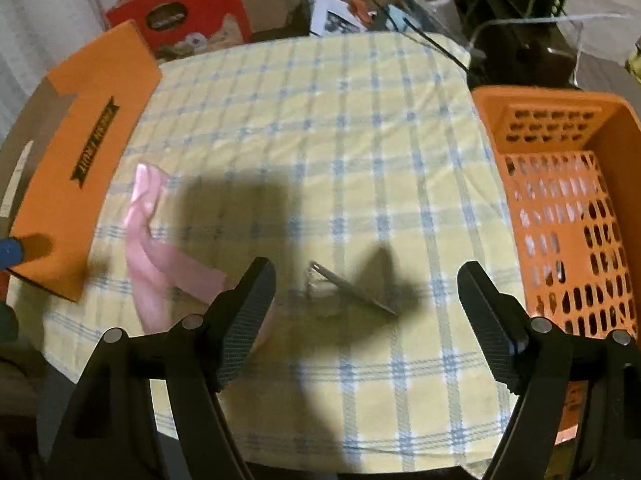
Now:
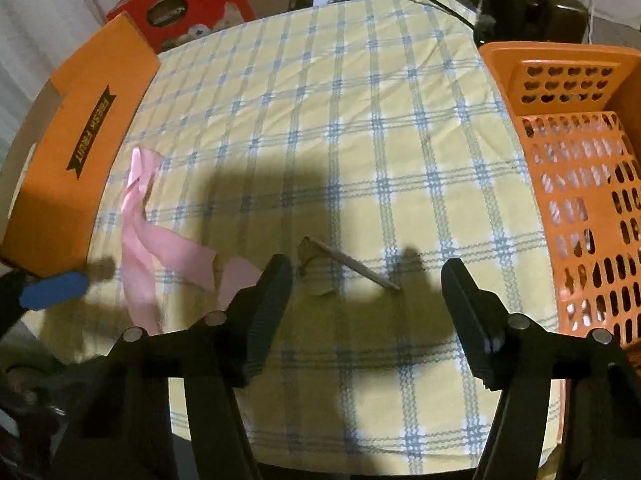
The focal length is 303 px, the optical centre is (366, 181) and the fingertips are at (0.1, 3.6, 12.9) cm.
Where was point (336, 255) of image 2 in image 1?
[339, 282]
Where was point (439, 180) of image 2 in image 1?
[432, 220]
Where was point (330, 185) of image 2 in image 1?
[335, 219]
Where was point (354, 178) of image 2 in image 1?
[357, 214]
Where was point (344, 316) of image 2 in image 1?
[346, 336]
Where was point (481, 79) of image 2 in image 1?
[473, 127]
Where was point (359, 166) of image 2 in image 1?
[361, 203]
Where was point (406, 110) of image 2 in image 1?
[405, 152]
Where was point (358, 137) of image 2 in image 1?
[361, 175]
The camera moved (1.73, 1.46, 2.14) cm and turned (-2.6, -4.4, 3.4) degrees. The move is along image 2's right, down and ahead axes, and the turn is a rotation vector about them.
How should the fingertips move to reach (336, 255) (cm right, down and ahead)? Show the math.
Match in image 1: (339, 282)
Lens distortion: small
Corrected for the turn = (339, 282) rotated by (2.6, 4.4, -3.4) degrees = (368, 267)
Shift in x = 368 − 336 = 32 px
Pixels from centre = 368 − 366 = 2 px
Depth = (focal length × move right − pixels from centre × move ahead) ÷ shift = (303 × 1.73 − 2 × 2.14) ÷ 32 = (524.19 − 4.28) ÷ 32 = 519.91 ÷ 32 = 16.2 cm
Right of the camera ≈ -1.7 cm
Down from the camera ≈ 4.1 cm
From the fingertips = (right, down, depth) − fingertips = (-1.7, 4.1, 16.2) − (0.1, 3.6, 12.9) = (-1.8, 0.5, 3.3) cm
Between the fingers? no
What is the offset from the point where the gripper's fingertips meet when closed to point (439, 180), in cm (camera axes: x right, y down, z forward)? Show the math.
Match in image 1: (432, 220)
Lens distortion: small
Corrected for the turn = (432, 220) rotated by (2.6, 4.4, -3.4) degrees = (458, 202)
Shift in y = 202 − 180 = 22 px
Pixels from centre = 202 − 181 = 21 px
Depth = (focal length × move down − pixels from centre × move ahead) ÷ shift = (303 × 1.46 − 21 × 2.14) ÷ 22 = (442.38 − 44.94) ÷ 22 = 397.44 ÷ 22 = 18.1 cm
Right of the camera = (x − centre x) × depth ÷ focal length = (439 − 366) × 18.1 ÷ 303 = 4.4 cm
Down from the camera = (y − centre y) × depth ÷ focal length = (180 − 181) × 18.1 ÷ 303 = -0.1 cm
From the fingertips = (right, down, depth) − fingertips = (4.4, -0.1, 18.1) − (0.1, 3.6, 12.9) = (4.3, -3.7, 5.2) cm
Between the fingers? no
